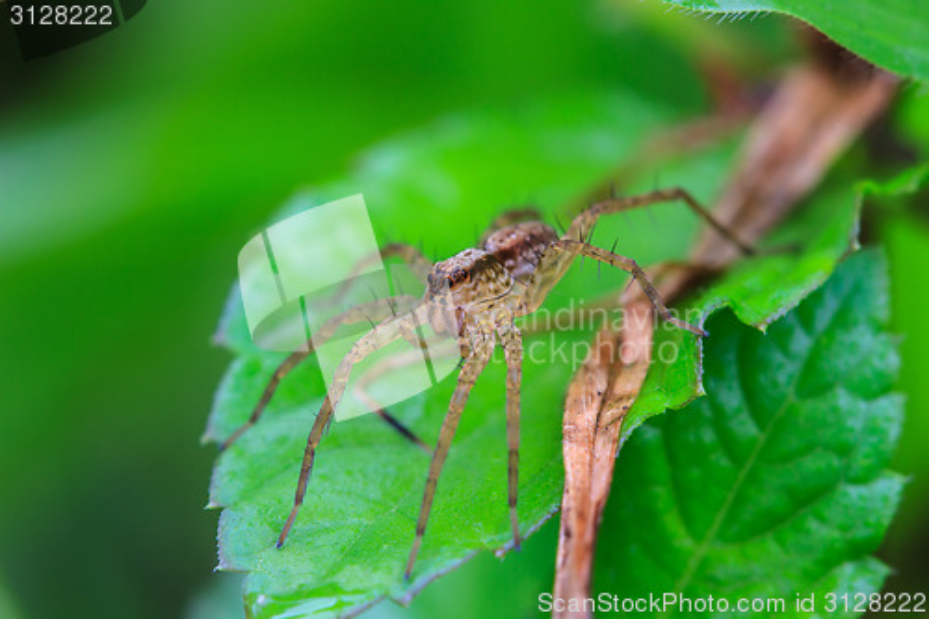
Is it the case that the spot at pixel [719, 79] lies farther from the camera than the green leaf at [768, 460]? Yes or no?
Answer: Yes.
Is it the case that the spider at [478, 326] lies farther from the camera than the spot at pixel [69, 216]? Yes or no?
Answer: No.
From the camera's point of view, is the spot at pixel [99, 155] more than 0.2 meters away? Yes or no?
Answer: No.
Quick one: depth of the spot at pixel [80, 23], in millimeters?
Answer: About 124 millimeters.
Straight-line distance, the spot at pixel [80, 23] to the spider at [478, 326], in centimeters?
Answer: About 5.7 centimeters.
